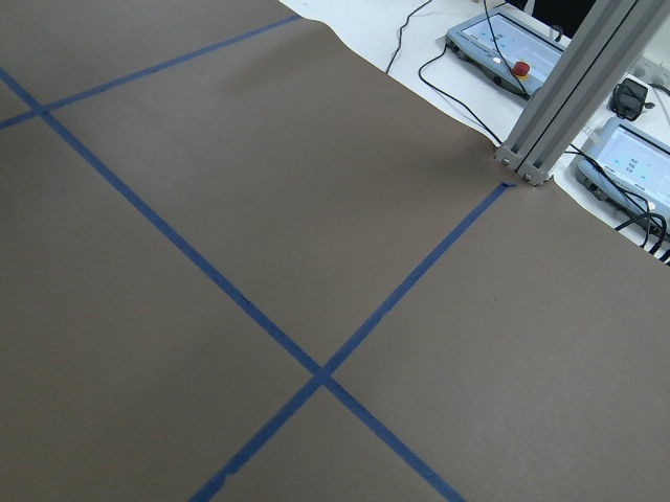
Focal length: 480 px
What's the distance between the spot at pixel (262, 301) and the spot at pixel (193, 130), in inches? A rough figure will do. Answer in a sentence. The spot at pixel (262, 301) and the spot at pixel (193, 130) are 9 in apart.
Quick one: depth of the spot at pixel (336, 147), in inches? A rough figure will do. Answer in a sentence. From where the picture was taken, the spot at pixel (336, 147) is about 22 in away.
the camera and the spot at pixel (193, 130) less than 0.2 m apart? no
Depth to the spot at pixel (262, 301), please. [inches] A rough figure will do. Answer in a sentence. In camera coordinates, the spot at pixel (262, 301) has a depth of 17 in.
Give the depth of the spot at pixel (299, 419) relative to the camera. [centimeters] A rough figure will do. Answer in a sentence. The spot at pixel (299, 419) has a depth from the camera of 37 cm.
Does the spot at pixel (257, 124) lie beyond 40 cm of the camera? yes
